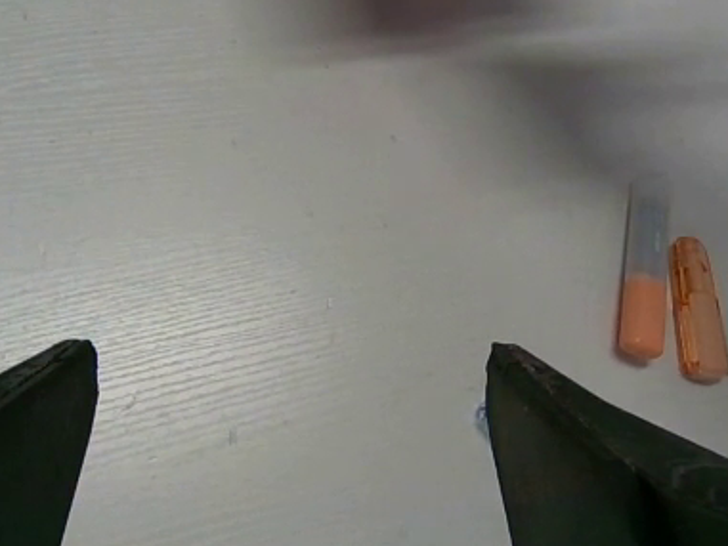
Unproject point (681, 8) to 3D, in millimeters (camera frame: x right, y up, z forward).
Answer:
(221, 185, 537)

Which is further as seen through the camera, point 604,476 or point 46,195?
point 46,195

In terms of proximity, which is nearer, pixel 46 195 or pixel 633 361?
pixel 46 195

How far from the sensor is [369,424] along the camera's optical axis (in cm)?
36.3

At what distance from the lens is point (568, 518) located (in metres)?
0.102

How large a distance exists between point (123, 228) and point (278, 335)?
91mm

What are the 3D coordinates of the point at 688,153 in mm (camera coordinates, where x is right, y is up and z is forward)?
(207, 76, 491)

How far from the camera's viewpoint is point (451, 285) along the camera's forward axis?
40.4cm

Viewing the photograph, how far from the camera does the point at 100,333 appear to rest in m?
0.337

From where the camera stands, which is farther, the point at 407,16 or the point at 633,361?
the point at 407,16

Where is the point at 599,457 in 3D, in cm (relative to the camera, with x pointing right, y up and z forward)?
(2.8, -2.2, 9.1)

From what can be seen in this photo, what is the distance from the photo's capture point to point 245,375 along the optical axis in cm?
35.2

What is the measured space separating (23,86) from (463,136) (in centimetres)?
24.0

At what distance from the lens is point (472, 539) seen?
0.360 m

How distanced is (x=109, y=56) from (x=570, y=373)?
296mm

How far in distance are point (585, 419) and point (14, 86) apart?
0.349 m

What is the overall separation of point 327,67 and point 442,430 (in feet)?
0.687

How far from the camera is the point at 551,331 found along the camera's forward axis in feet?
1.357

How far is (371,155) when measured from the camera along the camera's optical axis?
1.361ft

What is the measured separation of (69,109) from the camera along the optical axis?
36.8 cm

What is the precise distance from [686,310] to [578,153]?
0.363 feet

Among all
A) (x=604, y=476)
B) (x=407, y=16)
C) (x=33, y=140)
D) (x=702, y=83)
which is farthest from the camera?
(x=702, y=83)

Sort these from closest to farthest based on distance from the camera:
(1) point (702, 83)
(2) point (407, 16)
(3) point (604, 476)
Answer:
(3) point (604, 476), (2) point (407, 16), (1) point (702, 83)
